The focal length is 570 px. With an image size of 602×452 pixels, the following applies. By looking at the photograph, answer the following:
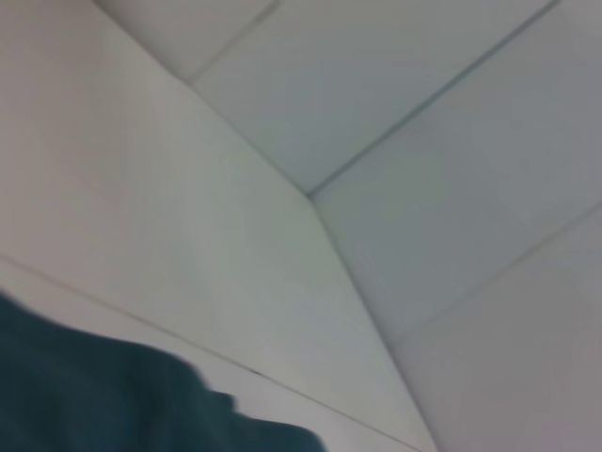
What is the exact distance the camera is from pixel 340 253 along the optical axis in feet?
3.71

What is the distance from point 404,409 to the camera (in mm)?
839

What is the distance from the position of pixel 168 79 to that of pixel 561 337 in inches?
27.59

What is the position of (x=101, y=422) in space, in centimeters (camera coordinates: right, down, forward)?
(-10.3, 10.2, 30.7)

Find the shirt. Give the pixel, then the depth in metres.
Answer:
(95, 396), 0.315 metres

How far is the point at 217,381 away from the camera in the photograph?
437 mm

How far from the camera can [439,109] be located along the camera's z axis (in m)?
1.16

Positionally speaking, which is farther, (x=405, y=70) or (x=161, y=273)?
(x=405, y=70)

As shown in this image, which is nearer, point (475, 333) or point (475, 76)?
point (475, 333)

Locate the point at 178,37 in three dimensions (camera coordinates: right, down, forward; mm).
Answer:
(-176, -292, 871)

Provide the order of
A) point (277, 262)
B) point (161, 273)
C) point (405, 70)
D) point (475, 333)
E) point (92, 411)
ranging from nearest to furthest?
point (92, 411), point (161, 273), point (277, 262), point (475, 333), point (405, 70)

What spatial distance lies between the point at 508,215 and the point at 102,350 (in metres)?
0.82

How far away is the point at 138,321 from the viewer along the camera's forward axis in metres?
0.40

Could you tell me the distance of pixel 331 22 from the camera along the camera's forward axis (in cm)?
94.5

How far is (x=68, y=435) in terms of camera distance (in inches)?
11.17

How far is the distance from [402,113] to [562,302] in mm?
469

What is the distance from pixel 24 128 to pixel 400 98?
31.82 inches

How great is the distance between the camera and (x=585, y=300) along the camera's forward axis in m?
0.87
